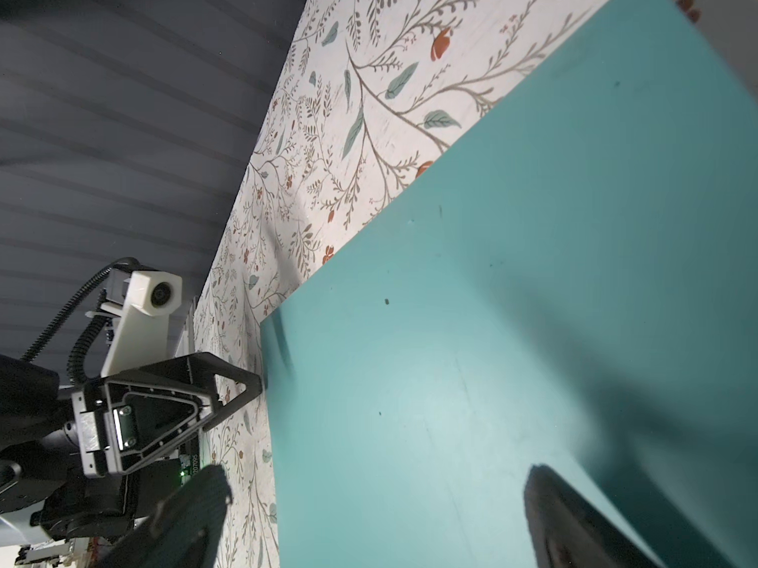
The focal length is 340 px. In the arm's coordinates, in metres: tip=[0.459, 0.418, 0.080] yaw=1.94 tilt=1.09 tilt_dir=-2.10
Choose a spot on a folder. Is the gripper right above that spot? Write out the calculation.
Folder: pixel (511, 310)
Going straight down, the gripper lands at: (483, 462)
Offset right in the picture ≈ 0.020 m
Offset up in the picture ≈ 0.052 m
Picture right, in the arm's axes = (cos(yaw), sin(yaw)) = (cos(1.94), sin(1.94)) = (-0.361, 0.933)
Picture up, in the arm's axes = (-sin(yaw), cos(yaw)) = (-0.933, -0.361)
Move = offset right × picture right + offset up × picture up = 0.020 × (-0.361, 0.933) + 0.052 × (-0.933, -0.361) = (-0.056, 0.000) m
New position = tip + move = (0.459, 0.418) + (-0.056, 0.000) = (0.403, 0.418) m
Length of the move = √((-0.056)² + 0.000²) = 0.056 m
Lined up (within 0.02 m)? 0.056 ≥ 0.02, so no
